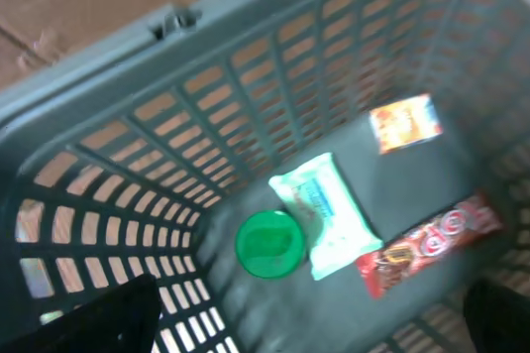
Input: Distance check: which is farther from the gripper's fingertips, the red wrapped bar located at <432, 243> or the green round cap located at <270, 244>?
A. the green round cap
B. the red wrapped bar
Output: B. the red wrapped bar
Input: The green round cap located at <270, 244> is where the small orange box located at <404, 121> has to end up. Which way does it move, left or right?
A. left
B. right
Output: A. left
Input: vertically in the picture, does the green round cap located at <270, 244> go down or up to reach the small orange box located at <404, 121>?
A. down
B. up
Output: B. up
